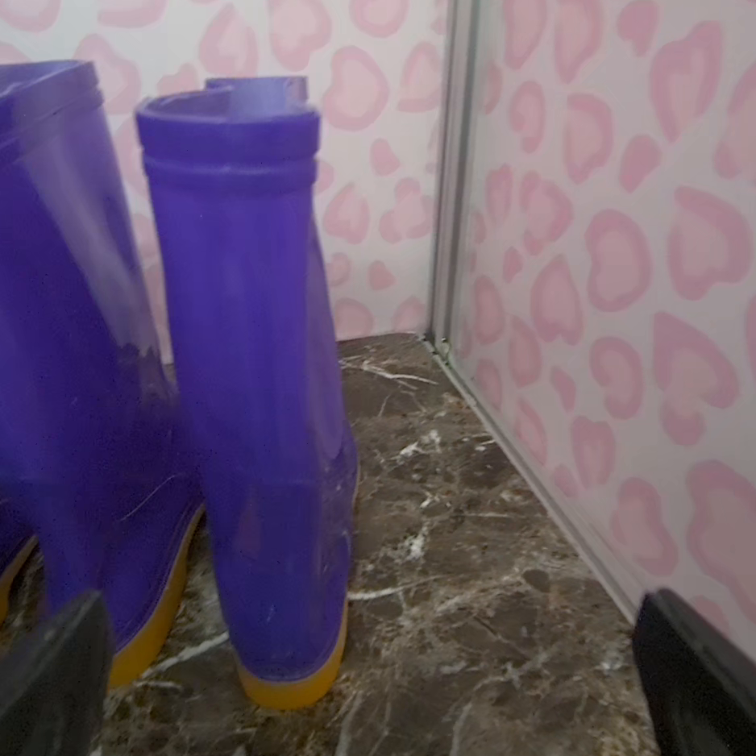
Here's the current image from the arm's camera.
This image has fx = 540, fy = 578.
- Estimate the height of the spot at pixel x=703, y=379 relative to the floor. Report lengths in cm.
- It's 11.3 centimetres up.
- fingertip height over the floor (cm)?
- The drop is 20.7 centimetres.
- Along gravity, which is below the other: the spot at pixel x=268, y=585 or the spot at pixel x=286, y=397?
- It's the spot at pixel x=268, y=585.
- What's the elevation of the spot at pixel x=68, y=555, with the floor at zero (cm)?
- It's 10.0 centimetres up.
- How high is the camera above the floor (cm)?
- The camera is at 29.5 centimetres.
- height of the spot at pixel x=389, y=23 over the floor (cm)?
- Its height is 29.6 centimetres.
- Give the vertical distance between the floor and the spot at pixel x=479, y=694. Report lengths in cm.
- It's 0.0 centimetres up.
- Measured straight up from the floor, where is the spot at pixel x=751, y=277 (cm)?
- Its height is 18.1 centimetres.
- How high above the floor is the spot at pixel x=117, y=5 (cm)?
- Its height is 30.5 centimetres.
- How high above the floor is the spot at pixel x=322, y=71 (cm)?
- It's 25.6 centimetres up.
